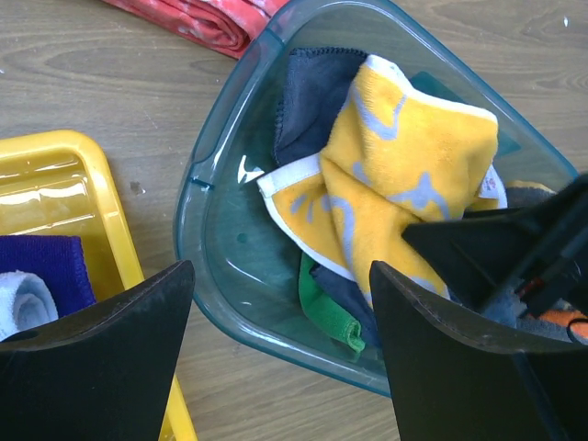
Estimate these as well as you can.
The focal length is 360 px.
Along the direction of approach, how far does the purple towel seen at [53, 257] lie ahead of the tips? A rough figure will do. 0.03 m
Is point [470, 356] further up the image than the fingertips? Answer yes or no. No
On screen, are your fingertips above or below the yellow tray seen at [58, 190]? Below
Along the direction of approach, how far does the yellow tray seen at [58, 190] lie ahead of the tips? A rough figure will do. 0.09 m
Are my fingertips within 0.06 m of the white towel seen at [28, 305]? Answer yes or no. No
